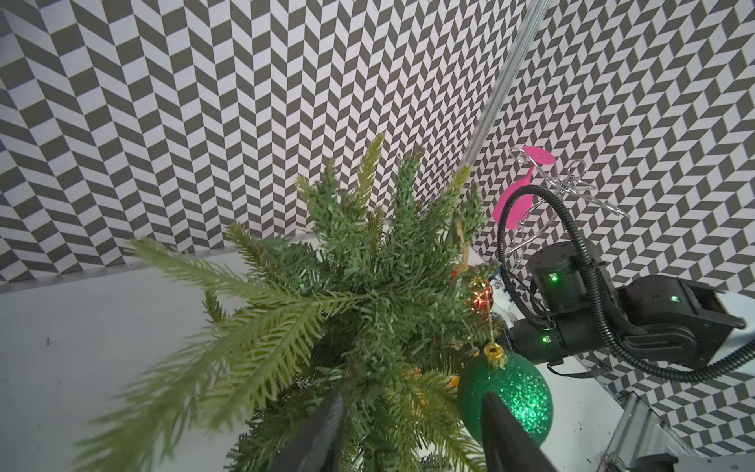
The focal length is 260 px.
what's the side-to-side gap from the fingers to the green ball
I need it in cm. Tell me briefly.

For the green ball: 7.1 cm right.

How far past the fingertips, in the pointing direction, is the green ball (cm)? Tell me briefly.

4.3 cm from the fingertips.

